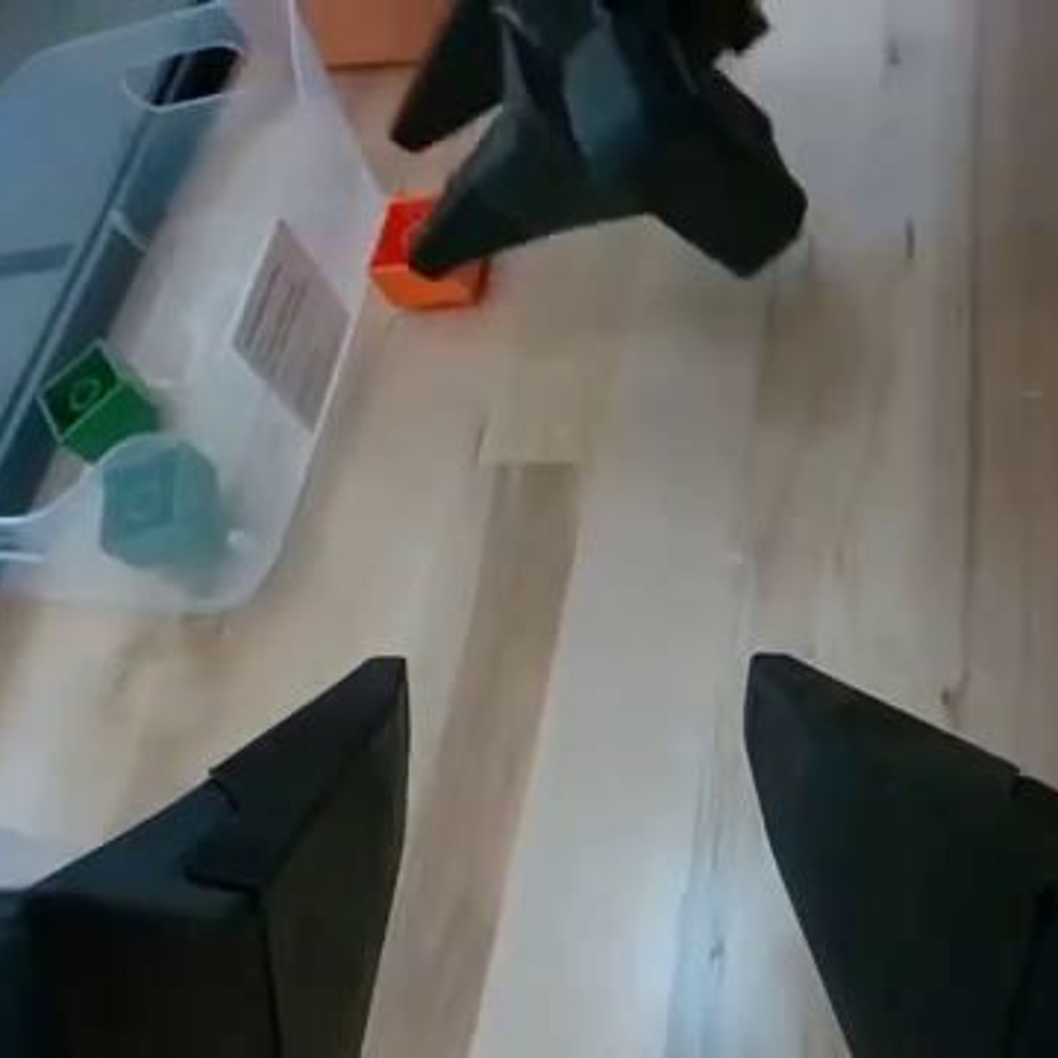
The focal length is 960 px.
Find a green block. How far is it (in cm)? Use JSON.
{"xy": [98, 407], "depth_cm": 33.6}
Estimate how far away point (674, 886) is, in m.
0.218
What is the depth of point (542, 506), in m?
0.278
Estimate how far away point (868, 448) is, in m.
0.246
